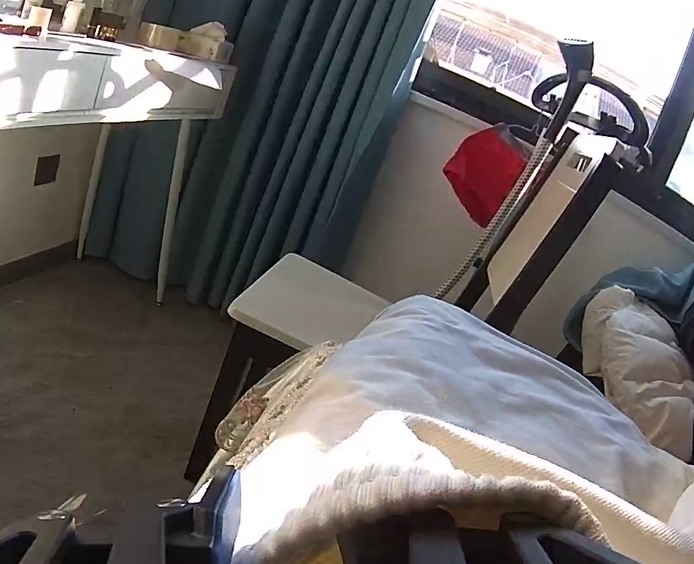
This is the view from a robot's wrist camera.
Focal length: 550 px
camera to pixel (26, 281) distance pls 4.8ft
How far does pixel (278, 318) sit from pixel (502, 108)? 3.1ft
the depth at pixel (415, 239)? 5.2ft
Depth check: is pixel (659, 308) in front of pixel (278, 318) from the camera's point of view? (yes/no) no
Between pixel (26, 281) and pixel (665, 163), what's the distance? 6.5ft
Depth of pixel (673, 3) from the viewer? 4.3ft
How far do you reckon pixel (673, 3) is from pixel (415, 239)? 3.8ft
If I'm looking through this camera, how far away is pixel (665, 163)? 4.7ft
